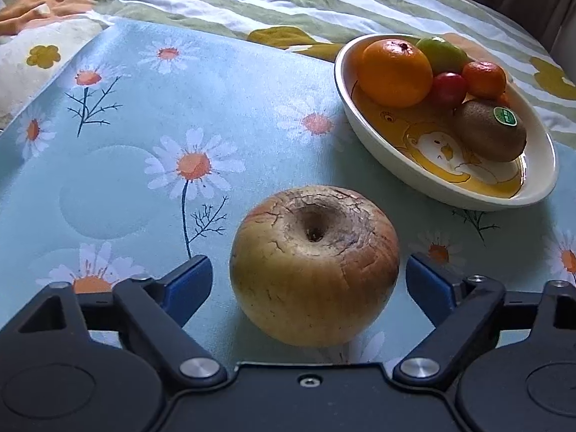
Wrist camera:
> Check which of the brown wrinkled apple at (314, 259) and the bowl at (414, 141) is farther from the camera.
The bowl
> the brown wrinkled apple at (314, 259) broader than 0.13 m
No
> Report the point-to-point distance between the brown wrinkled apple at (314, 259) and the kiwi at (492, 130). Give it in metres.
0.204 m
